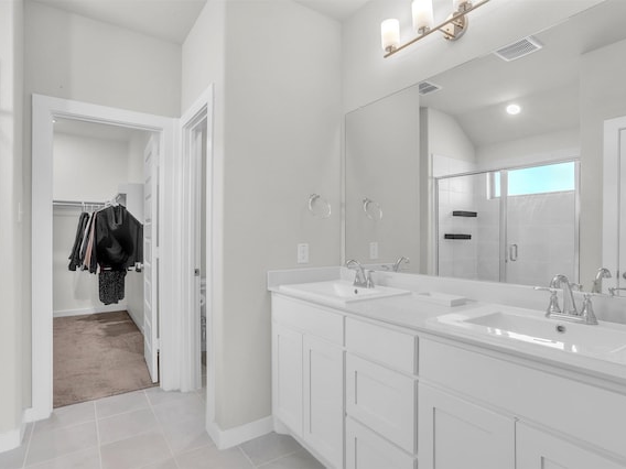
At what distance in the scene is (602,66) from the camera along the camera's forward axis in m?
1.35

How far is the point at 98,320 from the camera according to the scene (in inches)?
191

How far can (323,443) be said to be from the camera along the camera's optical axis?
5.69ft

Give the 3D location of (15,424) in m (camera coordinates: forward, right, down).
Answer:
(2.06, -1.63, 1.05)

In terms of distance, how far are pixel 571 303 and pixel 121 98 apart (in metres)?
2.87

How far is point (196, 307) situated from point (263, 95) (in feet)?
5.23

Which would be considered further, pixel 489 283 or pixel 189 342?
pixel 189 342

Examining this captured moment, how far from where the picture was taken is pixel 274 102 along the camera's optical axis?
7.31 feet

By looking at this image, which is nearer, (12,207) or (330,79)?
(12,207)

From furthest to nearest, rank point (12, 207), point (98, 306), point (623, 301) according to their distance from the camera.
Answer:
1. point (98, 306)
2. point (12, 207)
3. point (623, 301)

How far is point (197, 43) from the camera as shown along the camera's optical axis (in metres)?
2.48

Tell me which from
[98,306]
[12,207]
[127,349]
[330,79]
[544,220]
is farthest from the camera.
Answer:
[98,306]

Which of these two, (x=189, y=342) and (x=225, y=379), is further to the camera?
(x=189, y=342)

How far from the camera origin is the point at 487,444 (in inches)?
42.6

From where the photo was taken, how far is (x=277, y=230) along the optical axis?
7.30ft

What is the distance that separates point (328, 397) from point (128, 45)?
8.75 ft

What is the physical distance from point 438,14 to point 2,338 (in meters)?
2.84

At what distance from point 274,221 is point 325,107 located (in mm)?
851

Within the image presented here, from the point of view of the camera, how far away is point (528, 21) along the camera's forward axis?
59.9 inches

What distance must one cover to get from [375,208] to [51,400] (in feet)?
7.87

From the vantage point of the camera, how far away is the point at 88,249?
14.3 feet

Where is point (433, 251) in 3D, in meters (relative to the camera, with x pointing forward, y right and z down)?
(1.94, 0.63, 0.09)

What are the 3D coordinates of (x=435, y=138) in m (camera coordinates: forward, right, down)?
(1.95, 0.64, -0.50)
